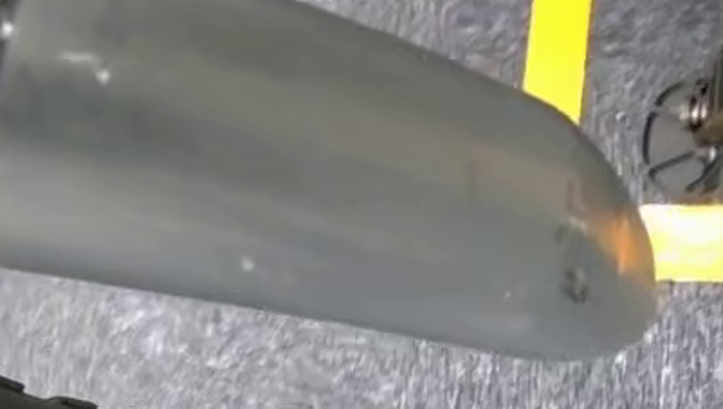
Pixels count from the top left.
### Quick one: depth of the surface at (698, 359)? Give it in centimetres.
66.1 centimetres.

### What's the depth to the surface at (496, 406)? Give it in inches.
30.7 inches.

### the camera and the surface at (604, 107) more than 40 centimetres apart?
Yes.

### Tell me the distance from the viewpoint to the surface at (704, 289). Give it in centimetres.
67.3 centimetres.

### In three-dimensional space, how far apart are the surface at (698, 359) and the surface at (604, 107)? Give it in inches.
10.6 inches.

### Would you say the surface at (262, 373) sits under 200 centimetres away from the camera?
Yes.

